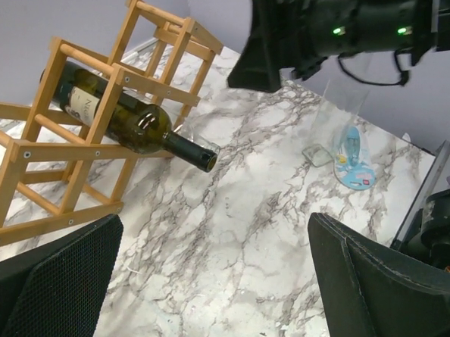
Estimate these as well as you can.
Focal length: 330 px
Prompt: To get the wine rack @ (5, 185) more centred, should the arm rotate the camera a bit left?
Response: yes

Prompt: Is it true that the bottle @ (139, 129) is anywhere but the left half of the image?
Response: no

